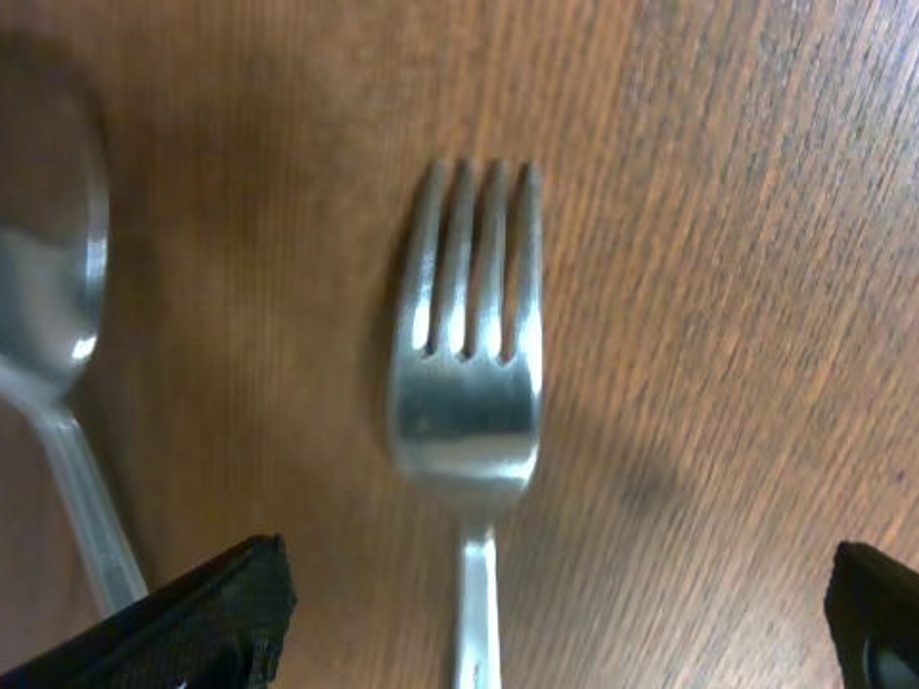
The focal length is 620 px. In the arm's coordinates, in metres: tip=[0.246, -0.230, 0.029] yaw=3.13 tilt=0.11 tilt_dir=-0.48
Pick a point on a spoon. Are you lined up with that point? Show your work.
Spoon: pixel (25, 150)
Where the gripper would land: (570, 447)
Offset right in the picture ≈ -0.103 m
Offset up in the picture ≈ 0.058 m
Picture right, in the arm's axes = (cos(yaw), sin(yaw)) = (cos(3.13), sin(3.13)) = (-1.000, 0.012)
Picture up, in the arm's axes = (-sin(yaw), cos(yaw)) = (-0.012, -1.000)
Move = offset right * picture right + offset up * picture up = -0.103 * (-1.000, 0.012) + 0.058 * (-0.012, -1.000) = (0.102, -0.059) m
Goal = tip + move = (0.246, -0.230) + (0.102, -0.059) = (0.348, -0.289) m
Length of the move = sqrt(0.102^2 + (-0.059)^2) = 0.118 m
Lined up (within 0.02 m)? 0.118 >= 0.02, so no
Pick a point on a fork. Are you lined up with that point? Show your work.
Fork: pixel (468, 345)
Where the gripper would land: (570, 447)
Offset right in the picture ≈ -0.020 m
Offset up in the picture ≈ 0.024 m
Picture right, in the arm's axes = (cos(yaw), sin(yaw)) = (cos(3.13), sin(3.13)) = (-1.000, 0.012)
Picture up, in the arm's axes = (-sin(yaw), cos(yaw)) = (-0.012, -1.000)
Move = offset right * picture right + offset up * picture up = -0.020 * (-1.000, 0.012) + 0.024 * (-0.012, -1.000) = (0.020, -0.024) m
Goal = tip + move = (0.246, -0.230) + (0.020, -0.024) = (0.266, -0.254) m
Length of the move = sqrt(0.020^2 + (-0.024)^2) = 0.031 m
Lined up (within 0.02 m)? 0.031 >= 0.02, so no
